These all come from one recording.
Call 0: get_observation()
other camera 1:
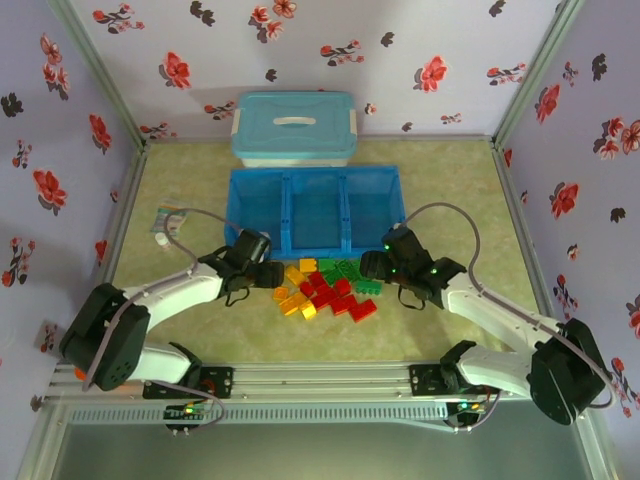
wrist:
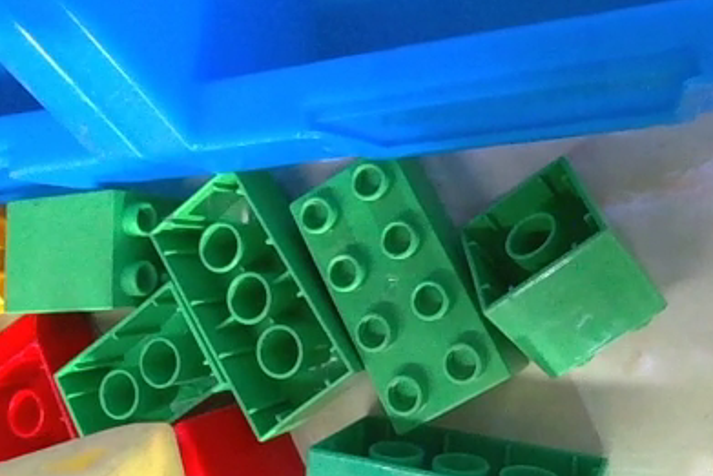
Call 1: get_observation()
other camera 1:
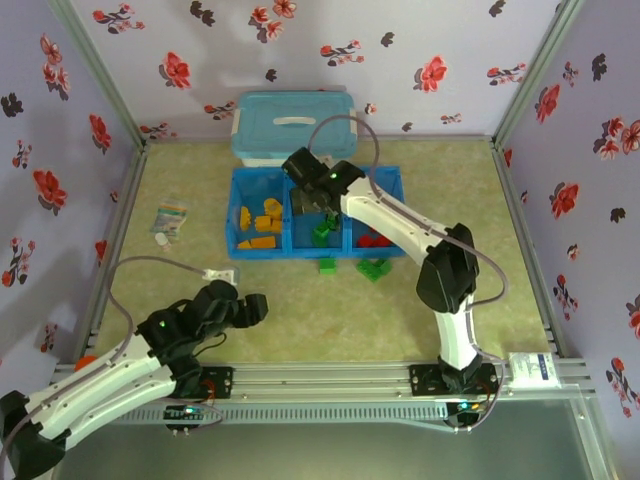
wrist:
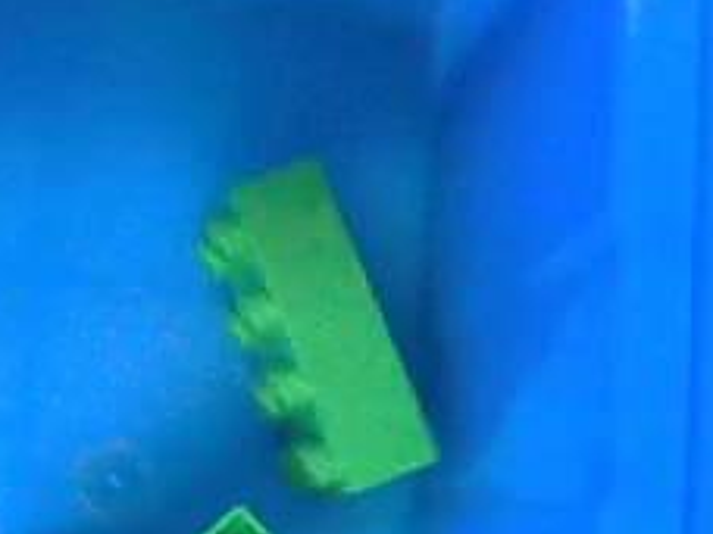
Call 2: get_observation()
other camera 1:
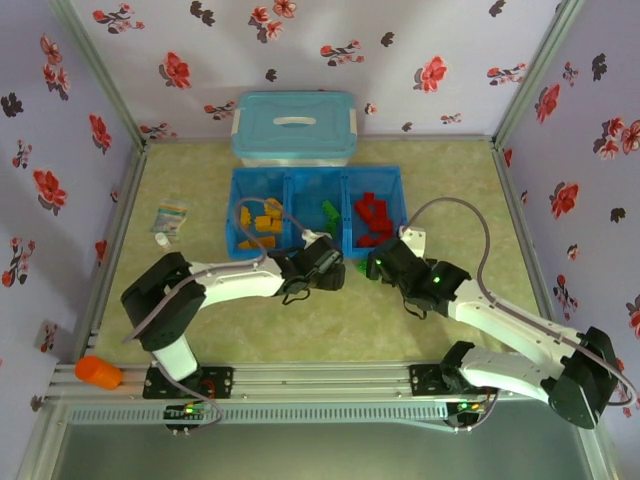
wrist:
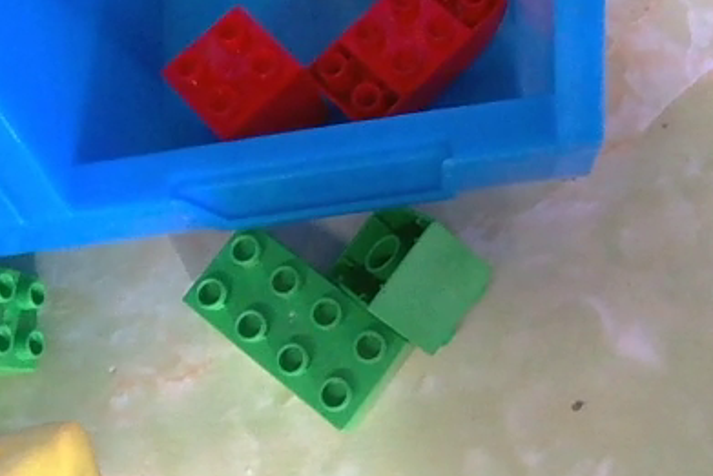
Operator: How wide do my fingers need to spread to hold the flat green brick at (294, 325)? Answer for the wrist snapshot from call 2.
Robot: Looks like 3.1 centimetres.
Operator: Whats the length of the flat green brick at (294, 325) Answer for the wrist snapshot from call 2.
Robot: Best guess, 6.4 centimetres.
